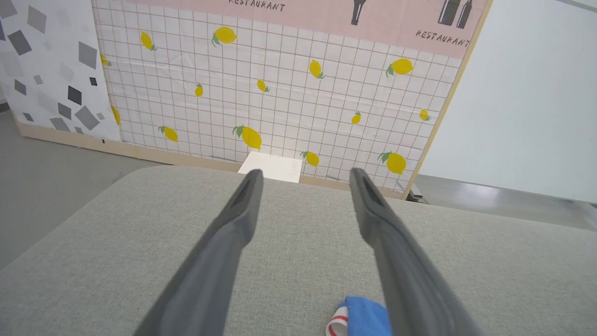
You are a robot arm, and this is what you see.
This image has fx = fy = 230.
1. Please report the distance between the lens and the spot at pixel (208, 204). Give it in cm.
Maybe 34.6 cm.
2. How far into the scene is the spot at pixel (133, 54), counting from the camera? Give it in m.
The camera is 0.796 m from the spot at pixel (133, 54).
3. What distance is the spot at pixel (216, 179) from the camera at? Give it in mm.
The spot at pixel (216, 179) sits about 413 mm away.
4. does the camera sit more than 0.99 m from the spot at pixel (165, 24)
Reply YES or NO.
NO.
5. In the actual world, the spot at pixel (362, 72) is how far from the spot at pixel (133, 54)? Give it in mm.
The distance is about 813 mm.
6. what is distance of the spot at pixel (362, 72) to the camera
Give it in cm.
Its depth is about 76.9 cm.
